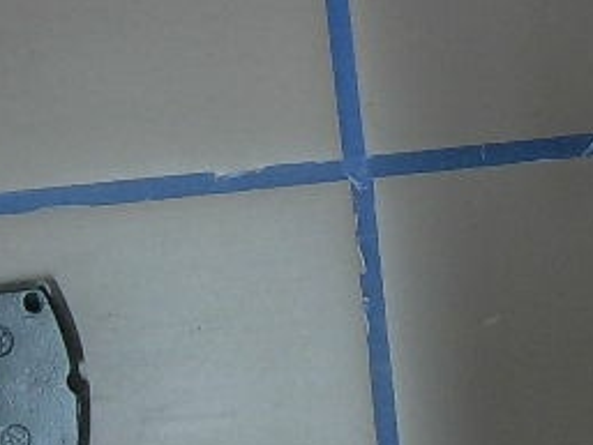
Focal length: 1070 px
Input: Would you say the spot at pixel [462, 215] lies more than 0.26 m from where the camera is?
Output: yes
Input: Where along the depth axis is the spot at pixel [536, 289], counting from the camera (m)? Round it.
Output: 0.47
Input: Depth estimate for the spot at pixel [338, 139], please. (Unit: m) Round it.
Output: 0.47
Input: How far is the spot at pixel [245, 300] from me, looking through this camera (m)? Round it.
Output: 0.48
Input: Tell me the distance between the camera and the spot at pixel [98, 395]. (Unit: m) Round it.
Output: 0.49
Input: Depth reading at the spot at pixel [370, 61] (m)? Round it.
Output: 0.47
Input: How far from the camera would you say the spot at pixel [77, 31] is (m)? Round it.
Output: 0.48
